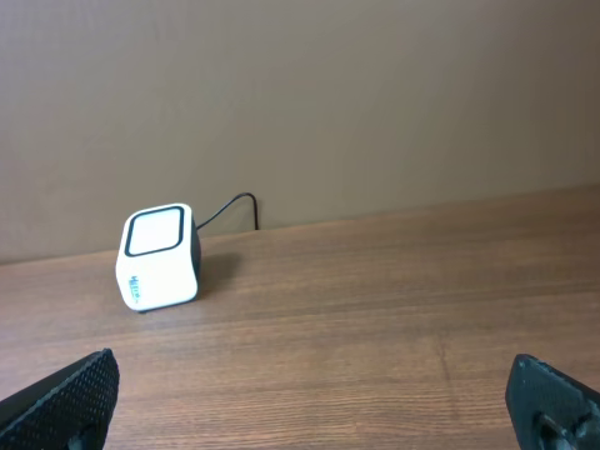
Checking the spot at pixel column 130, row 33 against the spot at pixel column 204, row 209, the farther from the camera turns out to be the spot at pixel column 204, row 209.
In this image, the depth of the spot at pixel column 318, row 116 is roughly 58 cm.
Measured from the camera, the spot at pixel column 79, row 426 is 8 cm away.
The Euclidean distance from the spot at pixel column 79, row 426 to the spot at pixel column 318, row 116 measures 53 cm.
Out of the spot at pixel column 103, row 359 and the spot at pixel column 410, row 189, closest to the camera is the spot at pixel column 103, row 359.
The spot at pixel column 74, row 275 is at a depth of 62 cm.
